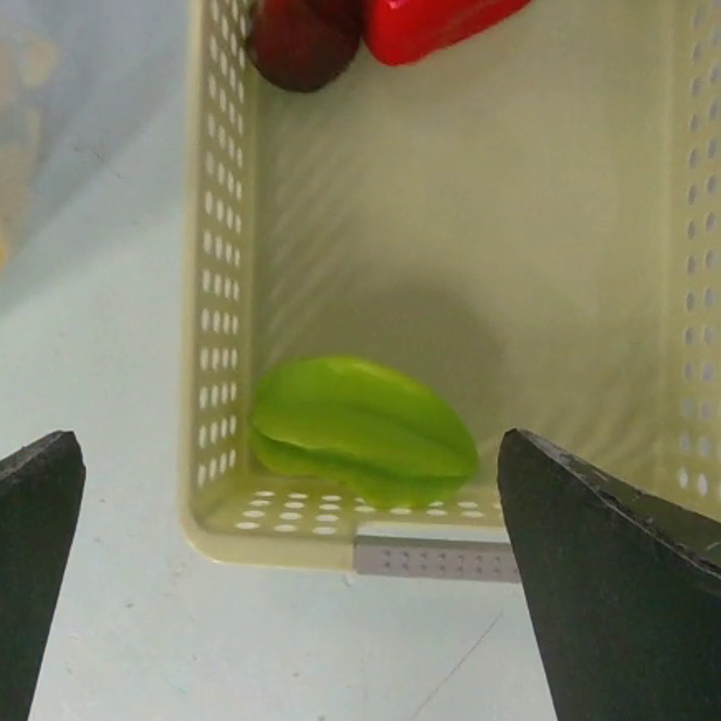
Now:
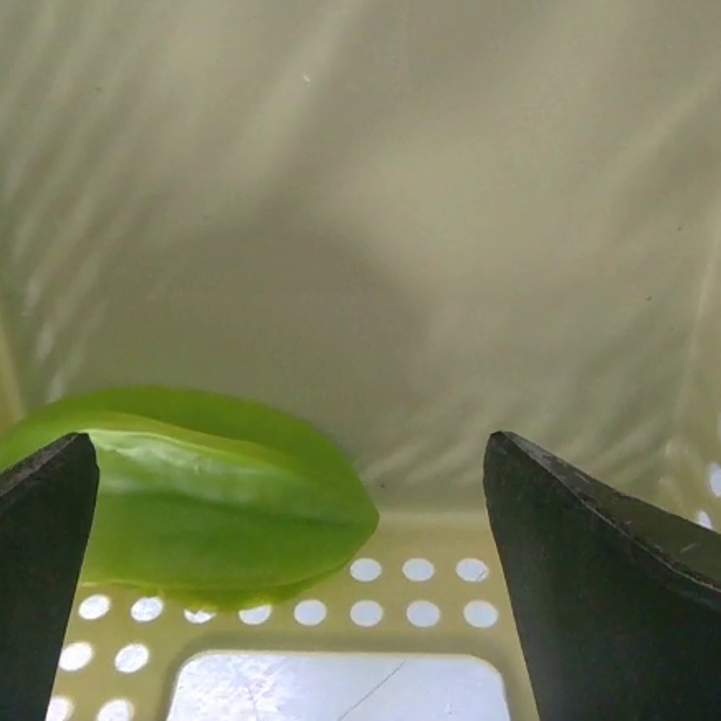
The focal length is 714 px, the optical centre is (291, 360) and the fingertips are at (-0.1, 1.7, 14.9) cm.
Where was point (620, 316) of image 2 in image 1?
[617, 354]
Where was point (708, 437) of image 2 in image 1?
[677, 438]
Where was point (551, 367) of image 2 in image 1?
[579, 386]
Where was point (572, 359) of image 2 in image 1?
[591, 380]
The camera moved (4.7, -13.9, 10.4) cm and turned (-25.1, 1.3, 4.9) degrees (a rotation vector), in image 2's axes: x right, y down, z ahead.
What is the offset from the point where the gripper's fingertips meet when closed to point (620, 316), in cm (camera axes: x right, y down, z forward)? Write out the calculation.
In image 1: (617, 354)
Lens distortion: small
Without the rotation = (617, 354) rotated by (25.1, -1.3, -4.9) degrees = (618, -12)
Parallax in y = -12 - 316 = -328 px
Pixels from centre = -12 - 360 = -372 px
Depth = (focal length * move down - pixels from centre * move ahead) / parallax = (714 * (-13.9) - (-372) * 10.4) / (-328) = (-9924.6 - (-3868.8)) / (-328) = -6055.8 / (-328) = 18.5 cm
Right of the camera = (x - centre x) * depth / focal length = (620 - 291) * 18.5 / 714 = 8.5 cm
Down from the camera = (y - centre y) * depth / focal length = (316 - 360) * 18.5 / 714 = -1.1 cm
Offset = (right, down, depth) - fingertips = (8.5, -1.1, 18.5) - (-0.1, 1.7, 14.9) = (8.6, -2.8, 3.6) cm
Is that point where the fingertips would close? no
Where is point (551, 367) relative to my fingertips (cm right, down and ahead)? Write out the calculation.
In image 1: (579, 386)
Lens distortion: small
Without the rotation = (579, 386) rotated by (25.1, -1.3, -4.9) degrees = (573, 31)
Parallax in y = 31 - 367 = -336 px
Pixels from centre = 31 - 360 = -329 px
Depth = (focal length * move down - pixels from centre * move ahead) / parallax = (714 * (-13.9) - (-329) * 10.4) / (-336) = (-9924.6 - (-3421.6)) / (-336) = -6503 / (-336) = 19.4 cm
Right of the camera = (x - centre x) * depth / focal length = (551 - 291) * 19.4 / 714 = 7.1 cm
Down from the camera = (y - centre y) * depth / focal length = (367 - 360) * 19.4 / 714 = 0.2 cm
Offset = (right, down, depth) - fingertips = (7.1, 0.2, 19.4) - (-0.1, 1.7, 14.9) = (7.2, -1.5, 4.5) cm
Is that point where the fingertips would close? no
